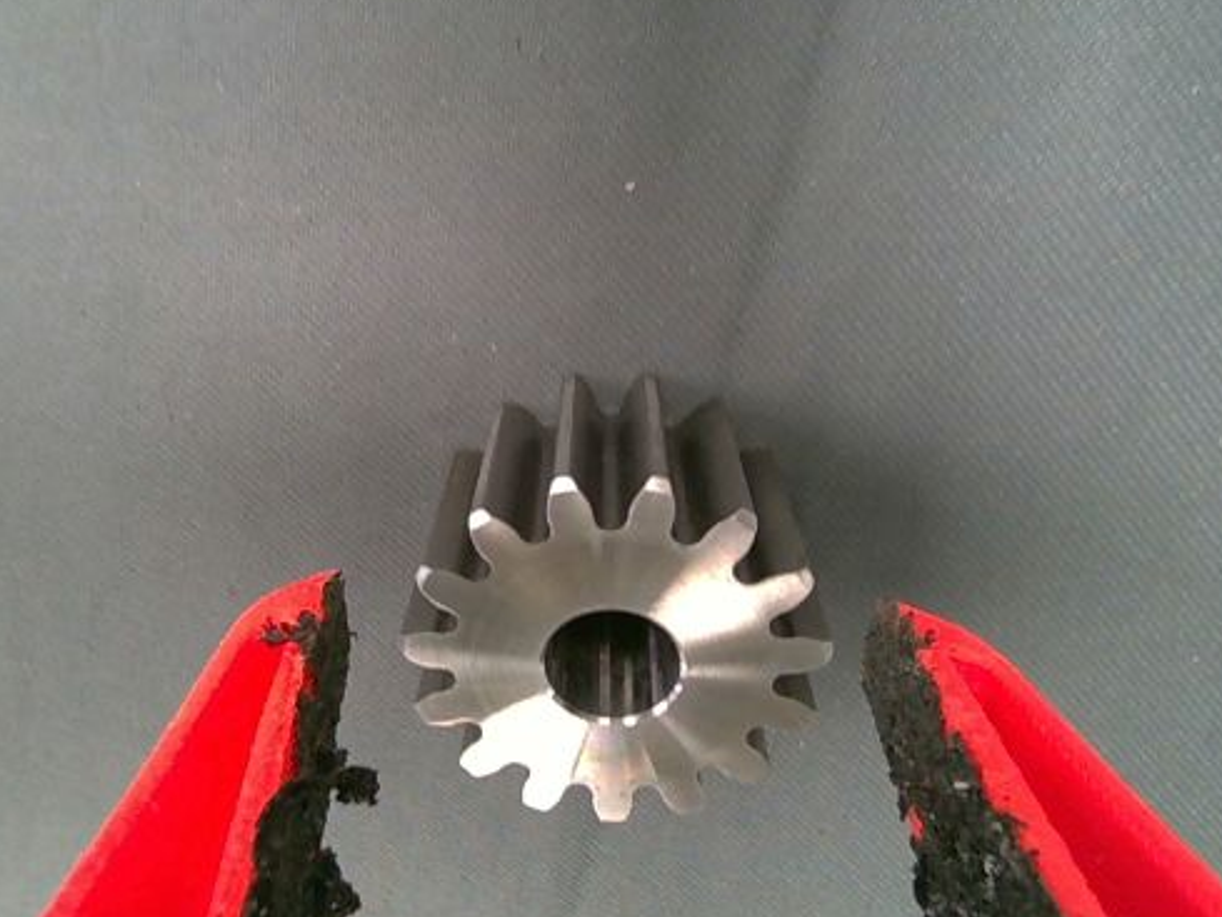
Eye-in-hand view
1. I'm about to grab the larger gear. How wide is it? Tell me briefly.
The larger gear is approximately 4.3 cm in width.
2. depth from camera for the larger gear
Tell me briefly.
The larger gear sits 11.1 cm from the camera.
